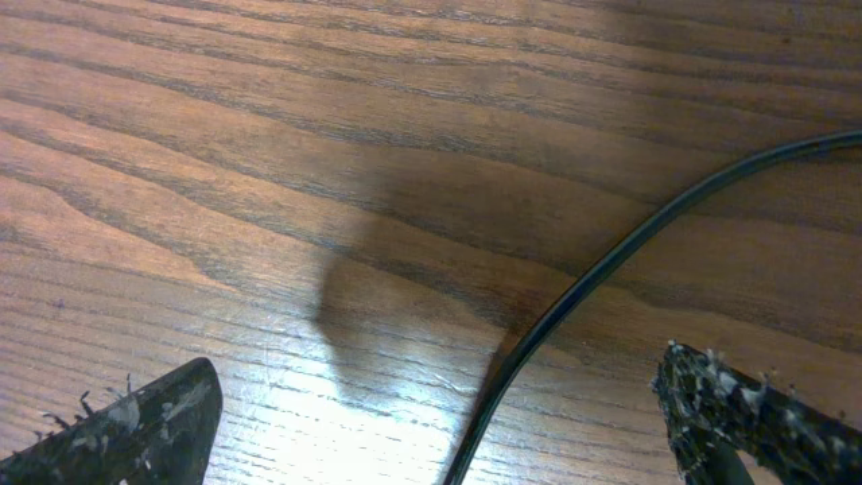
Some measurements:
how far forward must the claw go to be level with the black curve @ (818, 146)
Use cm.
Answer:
4.2 centimetres
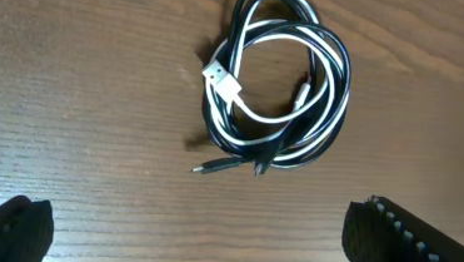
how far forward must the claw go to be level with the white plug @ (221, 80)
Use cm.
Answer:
15.5 centimetres
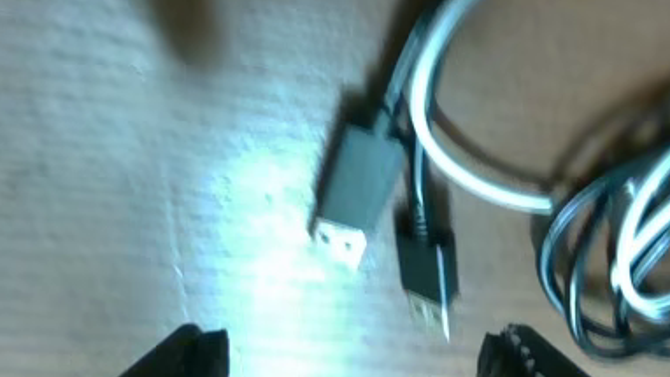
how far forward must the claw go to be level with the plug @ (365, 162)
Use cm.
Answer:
4.9 centimetres
